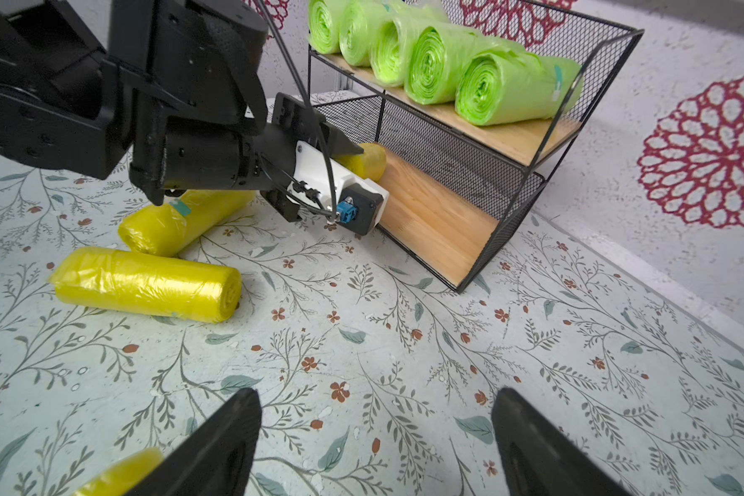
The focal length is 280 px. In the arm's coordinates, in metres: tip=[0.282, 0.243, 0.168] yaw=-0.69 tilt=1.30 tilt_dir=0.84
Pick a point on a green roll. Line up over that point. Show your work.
Green roll: pixel (514, 86)
Going straight down, the gripper lands at: (343, 494)
Offset right in the image: about 0.102 m
Offset up in the image: about 0.214 m
Image right, in the arm's axes = (cos(yaw), sin(yaw)) = (cos(-0.69), sin(-0.69)) = (0.771, -0.637)
Image up, in the arm's axes = (-sin(yaw), cos(yaw)) = (0.637, 0.771)
Move = offset right * image right + offset up * image up = 0.102 * (0.771, -0.637) + 0.214 * (0.637, 0.771) = (0.215, 0.100) m
Target = tip + move = (0.282, 0.243) + (0.215, 0.100) = (0.497, 0.343) m
Distance to move = sqrt(0.215^2 + 0.100^2) = 0.237 m
Lined up to begin with (within 0.02 m)? 0.237 >= 0.02, so no
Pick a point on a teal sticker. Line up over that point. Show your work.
Teal sticker: pixel (179, 206)
Going straight down, the gripper lands at: (343, 494)
Offset right in the image: about -0.193 m
Offset up in the image: about 0.201 m
Image right, in the arm's axes = (cos(yaw), sin(yaw)) = (cos(-0.69), sin(-0.69)) = (0.771, -0.637)
Image up, in the arm's axes = (-sin(yaw), cos(yaw)) = (0.637, 0.771)
Move = offset right * image right + offset up * image up = -0.193 * (0.771, -0.637) + 0.201 * (0.637, 0.771) = (-0.021, 0.278) m
Target = tip + move = (0.282, 0.243) + (-0.021, 0.278) = (0.261, 0.521) m
Distance to move = sqrt((-0.021)^2 + 0.278^2) = 0.279 m
Lined up to begin with (within 0.02 m)? 0.279 >= 0.02, so no
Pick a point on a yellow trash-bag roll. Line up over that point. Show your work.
Yellow trash-bag roll: pixel (137, 283)
Going straight down, the gripper lands at: (343, 494)
Offset right in the image: about -0.186 m
Offset up in the image: about 0.114 m
Image right, in the arm's axes = (cos(yaw), sin(yaw)) = (cos(-0.69), sin(-0.69)) = (0.771, -0.637)
Image up, in the arm's axes = (-sin(yaw), cos(yaw)) = (0.637, 0.771)
Move = offset right * image right + offset up * image up = -0.186 * (0.771, -0.637) + 0.114 * (0.637, 0.771) = (-0.071, 0.206) m
Target = tip + move = (0.282, 0.243) + (-0.071, 0.206) = (0.211, 0.449) m
Distance to move = sqrt((-0.071)^2 + 0.206^2) = 0.218 m
Lined up to begin with (within 0.02 m)? 0.218 >= 0.02, so no
